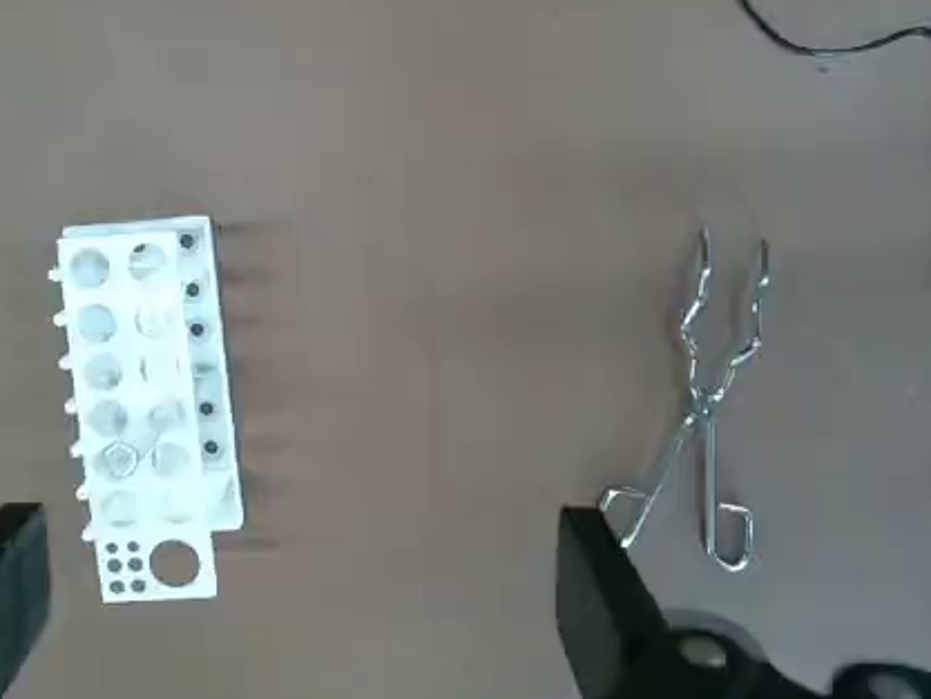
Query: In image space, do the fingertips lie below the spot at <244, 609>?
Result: No.
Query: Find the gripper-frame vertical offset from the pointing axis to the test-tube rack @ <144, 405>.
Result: Down 91 mm.
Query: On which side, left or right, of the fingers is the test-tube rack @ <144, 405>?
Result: Left.
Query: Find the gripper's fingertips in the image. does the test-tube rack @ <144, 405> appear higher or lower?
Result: Higher.
